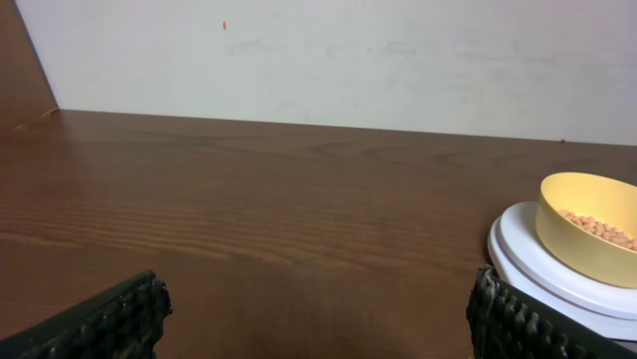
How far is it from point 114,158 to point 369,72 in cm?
42.4

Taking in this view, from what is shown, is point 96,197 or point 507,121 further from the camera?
point 507,121

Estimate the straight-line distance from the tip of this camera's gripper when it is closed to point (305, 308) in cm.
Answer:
19.4

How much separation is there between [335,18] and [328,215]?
1.077ft

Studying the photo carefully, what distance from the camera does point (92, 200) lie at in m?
0.383

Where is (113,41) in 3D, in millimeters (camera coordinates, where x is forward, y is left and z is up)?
(552, 358, 239)

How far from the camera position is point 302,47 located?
0.541 metres

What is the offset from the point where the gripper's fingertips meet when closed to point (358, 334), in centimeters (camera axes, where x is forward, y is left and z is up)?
(16.1, -3.1, -8.9)

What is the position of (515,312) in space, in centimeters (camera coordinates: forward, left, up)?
(7.8, -4.7, -3.2)

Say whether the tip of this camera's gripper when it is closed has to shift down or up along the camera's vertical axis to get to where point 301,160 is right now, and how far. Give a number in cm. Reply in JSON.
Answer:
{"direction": "up", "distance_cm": 6.4}

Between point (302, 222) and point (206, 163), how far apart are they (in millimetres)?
193

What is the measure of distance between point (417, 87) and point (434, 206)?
0.825 ft

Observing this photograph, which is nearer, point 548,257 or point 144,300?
point 144,300

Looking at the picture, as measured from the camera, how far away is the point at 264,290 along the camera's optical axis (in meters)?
0.288

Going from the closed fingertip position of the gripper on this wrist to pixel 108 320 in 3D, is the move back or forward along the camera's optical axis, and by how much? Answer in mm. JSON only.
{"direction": "back", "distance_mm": 23}

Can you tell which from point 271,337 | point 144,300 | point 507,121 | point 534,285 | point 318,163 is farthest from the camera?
point 507,121

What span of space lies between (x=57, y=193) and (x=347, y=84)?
0.449 m

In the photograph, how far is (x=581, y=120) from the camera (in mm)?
576

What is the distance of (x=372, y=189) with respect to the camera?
434mm

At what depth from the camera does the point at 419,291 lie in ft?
0.968

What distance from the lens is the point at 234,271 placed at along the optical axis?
30.4 centimetres

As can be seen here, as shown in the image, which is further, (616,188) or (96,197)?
(96,197)

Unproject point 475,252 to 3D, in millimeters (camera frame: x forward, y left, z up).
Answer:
(340, -163, -77)

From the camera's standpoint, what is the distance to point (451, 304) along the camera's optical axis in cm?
28.4

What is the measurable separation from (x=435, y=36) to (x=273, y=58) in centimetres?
27.0

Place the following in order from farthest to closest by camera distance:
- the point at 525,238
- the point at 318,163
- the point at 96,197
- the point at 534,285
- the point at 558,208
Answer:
the point at 318,163
the point at 96,197
the point at 558,208
the point at 525,238
the point at 534,285

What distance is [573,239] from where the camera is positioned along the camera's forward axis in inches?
10.14
